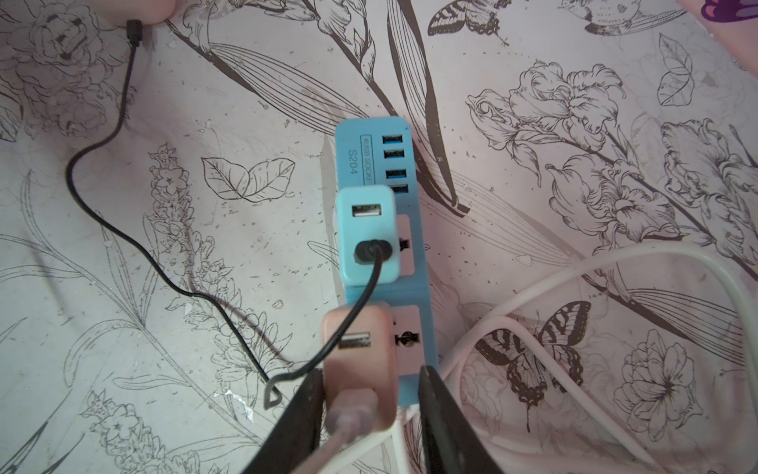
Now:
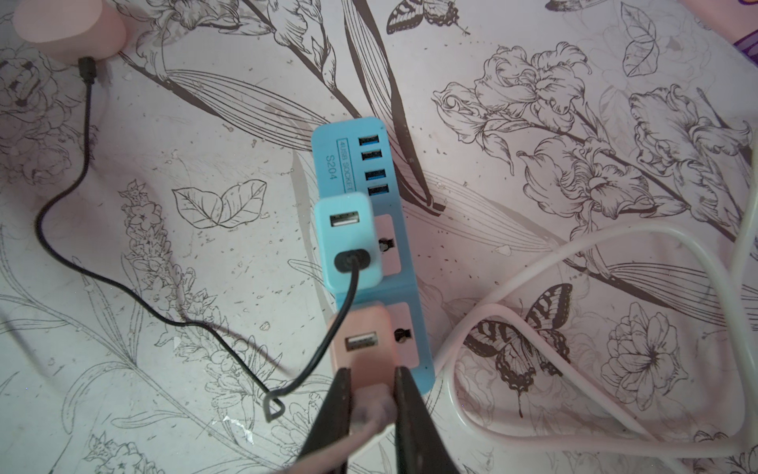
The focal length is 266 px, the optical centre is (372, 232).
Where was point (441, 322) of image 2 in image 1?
[456, 323]
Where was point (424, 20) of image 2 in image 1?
[465, 27]
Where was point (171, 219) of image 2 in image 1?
[197, 186]
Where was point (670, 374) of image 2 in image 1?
[684, 407]
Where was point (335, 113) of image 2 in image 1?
[369, 105]
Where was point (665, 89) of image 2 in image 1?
[698, 122]
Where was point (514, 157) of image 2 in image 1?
[543, 169]
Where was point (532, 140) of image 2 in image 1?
[562, 155]
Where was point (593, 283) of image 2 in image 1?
[612, 304]
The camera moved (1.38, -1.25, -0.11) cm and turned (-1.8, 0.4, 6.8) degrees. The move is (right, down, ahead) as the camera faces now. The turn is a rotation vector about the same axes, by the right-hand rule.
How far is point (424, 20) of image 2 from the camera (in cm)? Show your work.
Same point in image 1: (465, 27)
Lens distortion: small, but non-square pixels can throw off triangulation
Depth ~ 21.9 cm
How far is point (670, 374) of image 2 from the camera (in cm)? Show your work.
Same point in image 1: (684, 407)
Lens distortion: small, but non-square pixels can throw off triangulation
Depth ~ 18.2 cm
